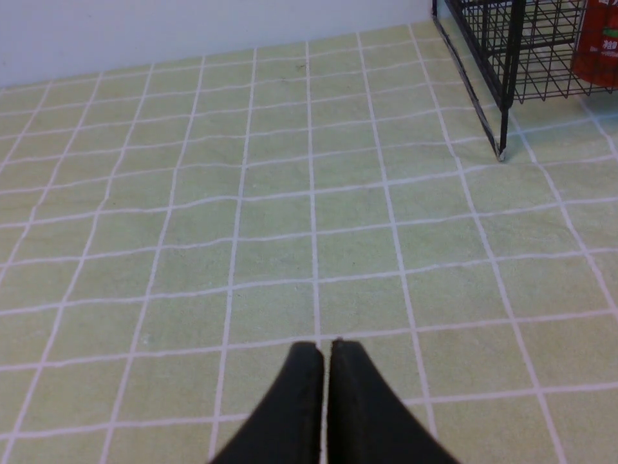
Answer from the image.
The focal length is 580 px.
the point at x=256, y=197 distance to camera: 374mm
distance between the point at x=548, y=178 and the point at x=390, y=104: 136mm
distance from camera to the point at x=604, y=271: 294mm
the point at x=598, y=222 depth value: 321mm
